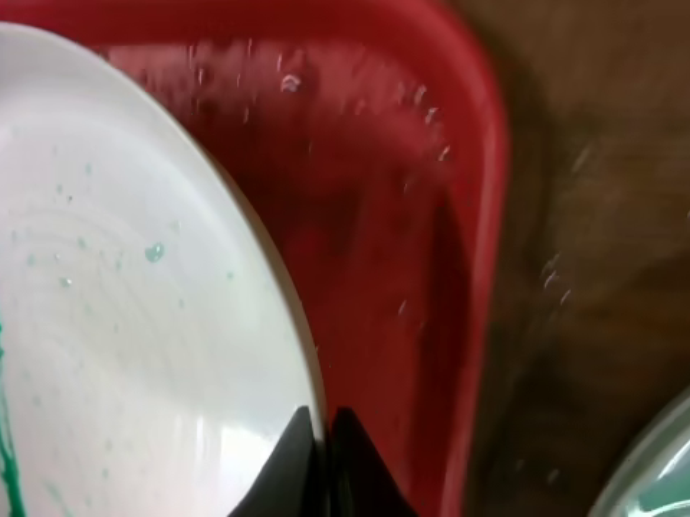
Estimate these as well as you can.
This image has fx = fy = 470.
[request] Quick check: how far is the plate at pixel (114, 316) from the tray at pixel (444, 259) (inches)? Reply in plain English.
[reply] The plate at pixel (114, 316) and the tray at pixel (444, 259) are 3.6 inches apart.
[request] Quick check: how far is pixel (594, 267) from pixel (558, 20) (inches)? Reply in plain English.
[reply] Pixel (594, 267) and pixel (558, 20) are 2.4 inches apart.
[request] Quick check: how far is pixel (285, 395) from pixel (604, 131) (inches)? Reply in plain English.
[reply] Pixel (285, 395) and pixel (604, 131) are 3.9 inches apart.
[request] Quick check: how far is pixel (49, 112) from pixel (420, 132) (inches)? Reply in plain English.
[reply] Pixel (49, 112) and pixel (420, 132) are 3.9 inches apart.
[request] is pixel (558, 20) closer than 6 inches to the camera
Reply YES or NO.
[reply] YES
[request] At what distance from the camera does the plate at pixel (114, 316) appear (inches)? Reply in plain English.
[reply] Relative to the camera, the plate at pixel (114, 316) sits at a depth of 4.9 inches.
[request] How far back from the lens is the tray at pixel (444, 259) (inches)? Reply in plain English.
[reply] The tray at pixel (444, 259) has a depth from the camera of 4.9 inches.
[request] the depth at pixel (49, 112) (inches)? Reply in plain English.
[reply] Pixel (49, 112) appears at a camera distance of 4.7 inches.
